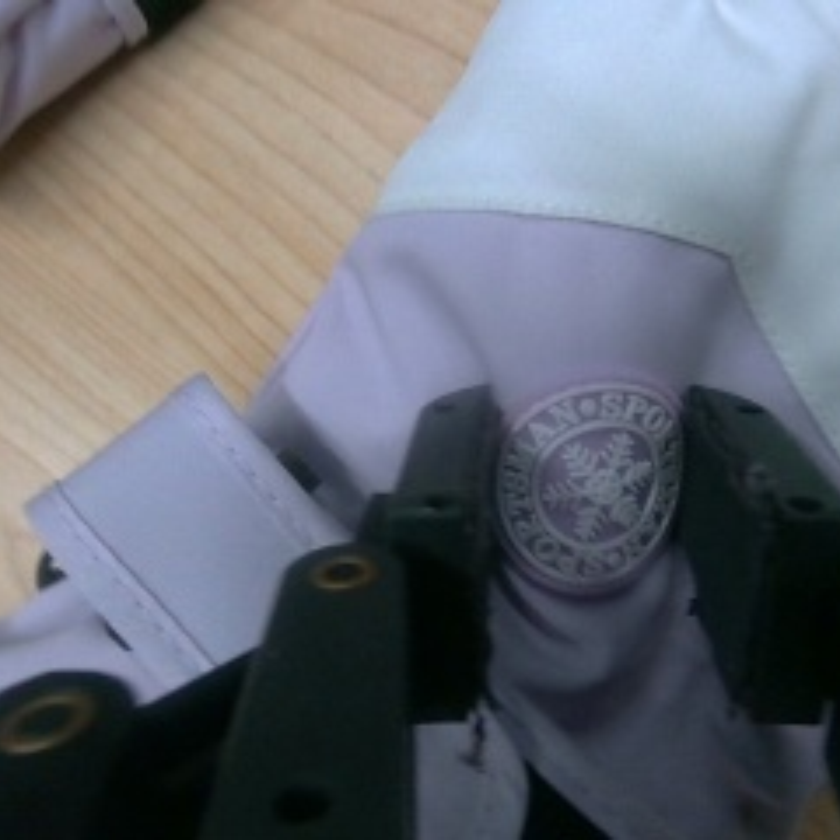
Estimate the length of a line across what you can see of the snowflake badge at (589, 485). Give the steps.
Physical size ≈ 2.6 cm
Opposite edges: (589, 386), (589, 589)
Apparent size = 589 - 386 = 203 px
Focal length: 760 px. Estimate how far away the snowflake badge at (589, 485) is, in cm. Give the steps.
Distance from the camera = focal length × physical size / apparent size = 760 × 2.6 / 203 = 9.7 cm
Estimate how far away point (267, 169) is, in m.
0.157
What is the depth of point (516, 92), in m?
0.098
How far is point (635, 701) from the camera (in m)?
0.098
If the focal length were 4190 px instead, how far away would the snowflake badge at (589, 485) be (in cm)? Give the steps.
Distance from the camera = focal length × physical size / apparent size = 4190 × 2.6 / 203 = 53.7 cm
